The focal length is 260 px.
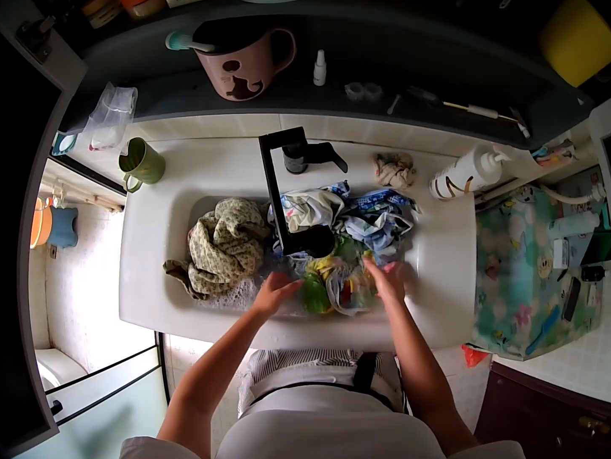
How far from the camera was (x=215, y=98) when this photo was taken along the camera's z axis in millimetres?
315

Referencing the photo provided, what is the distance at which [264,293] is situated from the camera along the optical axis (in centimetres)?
51.1

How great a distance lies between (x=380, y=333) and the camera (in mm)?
532

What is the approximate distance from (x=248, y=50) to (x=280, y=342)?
526mm

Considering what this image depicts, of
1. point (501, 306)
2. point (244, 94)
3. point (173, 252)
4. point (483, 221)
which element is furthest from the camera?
point (483, 221)

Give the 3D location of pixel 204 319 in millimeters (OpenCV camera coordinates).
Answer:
(-244, 215, 562)

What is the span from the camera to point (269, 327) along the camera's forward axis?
54.1 cm

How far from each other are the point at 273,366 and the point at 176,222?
383mm

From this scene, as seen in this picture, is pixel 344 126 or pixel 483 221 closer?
pixel 344 126

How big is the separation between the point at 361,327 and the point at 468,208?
386 millimetres

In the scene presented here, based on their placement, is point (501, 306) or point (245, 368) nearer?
point (245, 368)

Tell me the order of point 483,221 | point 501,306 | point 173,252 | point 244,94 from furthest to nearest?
point 483,221 > point 501,306 > point 173,252 > point 244,94

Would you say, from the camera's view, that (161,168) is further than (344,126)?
Yes

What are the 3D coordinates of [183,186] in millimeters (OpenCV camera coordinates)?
(-292, -99, 566)

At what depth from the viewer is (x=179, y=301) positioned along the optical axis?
55.0 cm

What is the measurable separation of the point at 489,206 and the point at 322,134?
0.686 meters

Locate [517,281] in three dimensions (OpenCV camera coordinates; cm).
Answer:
(66.2, 17.4, 60.4)

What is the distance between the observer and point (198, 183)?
0.566 meters

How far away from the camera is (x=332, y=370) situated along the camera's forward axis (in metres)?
0.384

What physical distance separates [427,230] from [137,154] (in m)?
0.716

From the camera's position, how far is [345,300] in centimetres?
57.3

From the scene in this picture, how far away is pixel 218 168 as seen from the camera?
563mm

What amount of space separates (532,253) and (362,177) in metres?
0.587
